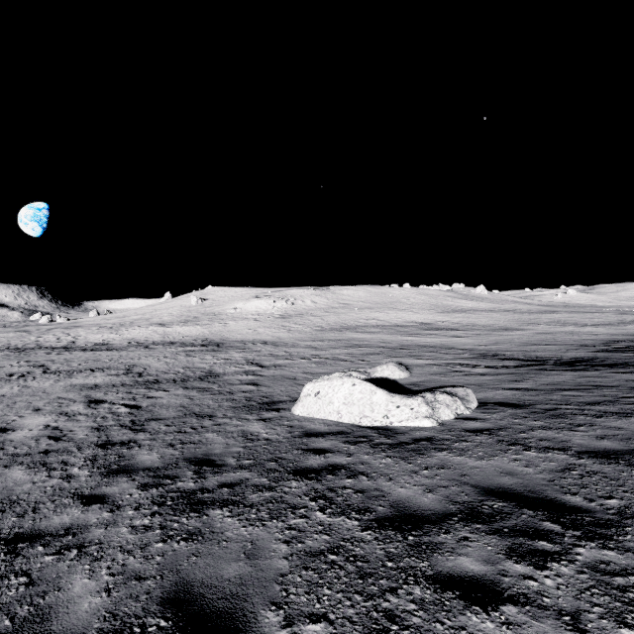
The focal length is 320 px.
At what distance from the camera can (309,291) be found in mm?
70500

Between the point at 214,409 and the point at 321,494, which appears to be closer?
the point at 321,494

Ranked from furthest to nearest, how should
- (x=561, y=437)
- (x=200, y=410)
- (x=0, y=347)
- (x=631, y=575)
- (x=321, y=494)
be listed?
1. (x=0, y=347)
2. (x=200, y=410)
3. (x=561, y=437)
4. (x=321, y=494)
5. (x=631, y=575)

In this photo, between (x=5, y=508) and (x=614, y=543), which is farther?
(x=5, y=508)

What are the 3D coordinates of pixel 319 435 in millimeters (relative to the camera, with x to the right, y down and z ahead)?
(62, 2952, 7906)

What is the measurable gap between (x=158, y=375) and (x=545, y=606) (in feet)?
60.7

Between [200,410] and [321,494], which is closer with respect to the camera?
[321,494]

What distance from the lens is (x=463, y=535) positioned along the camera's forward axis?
3723 mm

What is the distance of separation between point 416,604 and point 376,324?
138 feet

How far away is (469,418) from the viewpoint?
8227mm

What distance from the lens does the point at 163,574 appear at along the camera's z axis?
3.50 meters

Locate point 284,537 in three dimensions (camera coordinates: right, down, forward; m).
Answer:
(-0.40, 2.77, 3.98)

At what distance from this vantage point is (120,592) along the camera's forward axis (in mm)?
3279

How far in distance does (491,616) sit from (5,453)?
1092 cm

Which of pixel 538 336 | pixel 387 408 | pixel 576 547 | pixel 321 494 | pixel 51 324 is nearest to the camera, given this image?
pixel 576 547

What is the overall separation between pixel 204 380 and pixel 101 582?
1305cm

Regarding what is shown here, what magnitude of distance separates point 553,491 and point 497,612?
2.52 meters

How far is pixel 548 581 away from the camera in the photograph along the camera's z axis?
2.98m

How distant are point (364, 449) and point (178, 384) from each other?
38.0 feet

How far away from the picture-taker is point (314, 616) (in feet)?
9.26

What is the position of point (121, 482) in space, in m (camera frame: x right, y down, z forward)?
(-3.71, 3.15, 6.02)

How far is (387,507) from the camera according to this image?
175 inches

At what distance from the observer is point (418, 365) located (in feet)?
59.0
